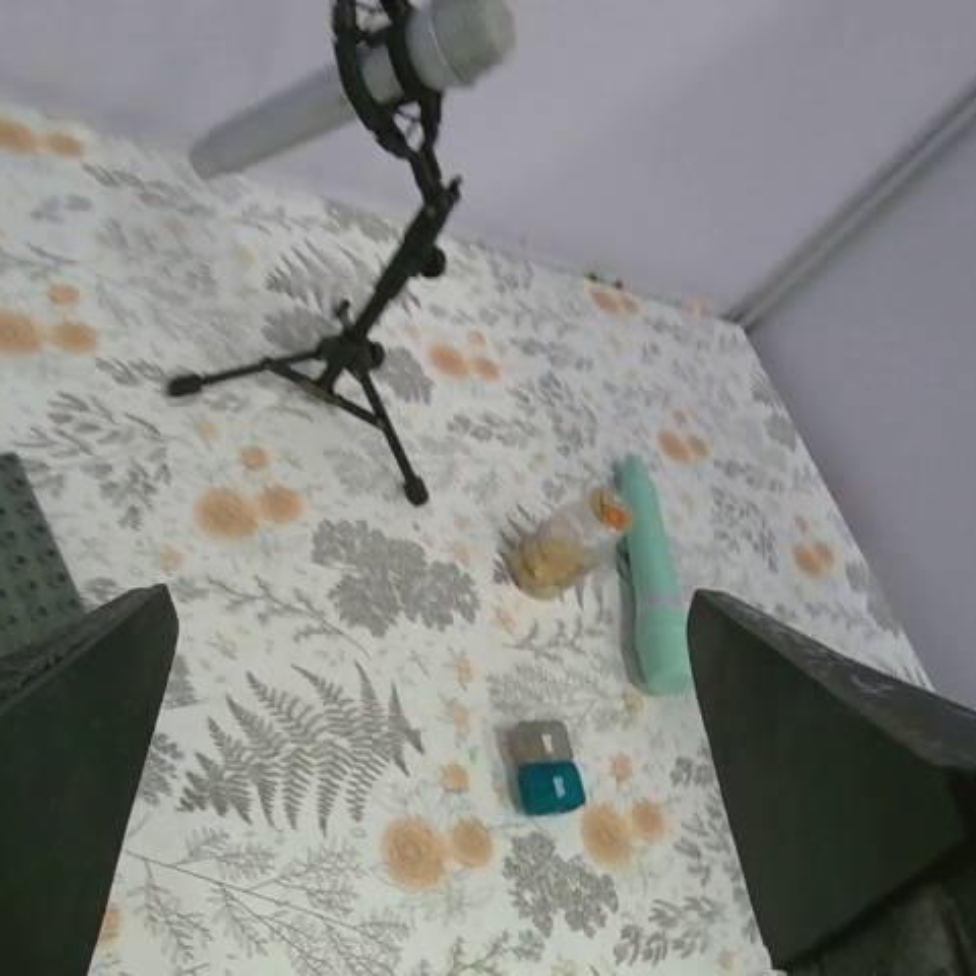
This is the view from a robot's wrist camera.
fingertip-to-teal box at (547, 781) lateral offset:
right 2.7 inches
